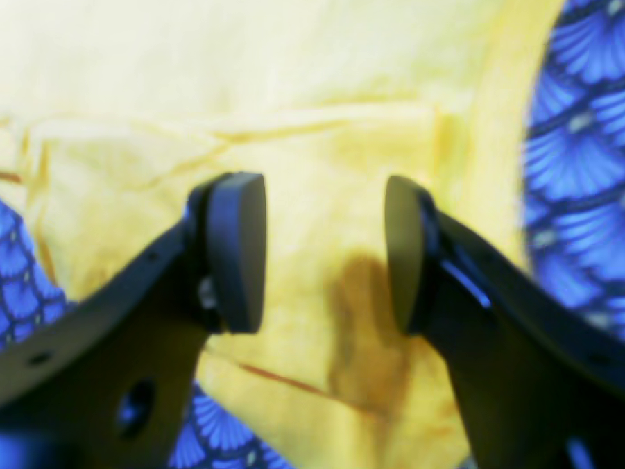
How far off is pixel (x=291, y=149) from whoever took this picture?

~16.3 cm

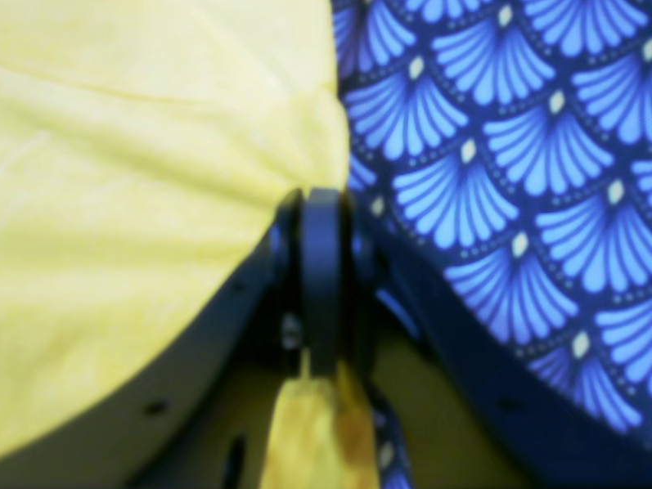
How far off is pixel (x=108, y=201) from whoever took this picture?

~12.5 cm

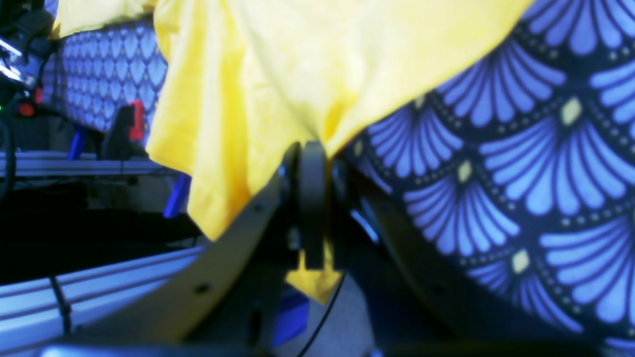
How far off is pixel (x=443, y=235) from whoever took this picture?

~9.5 cm

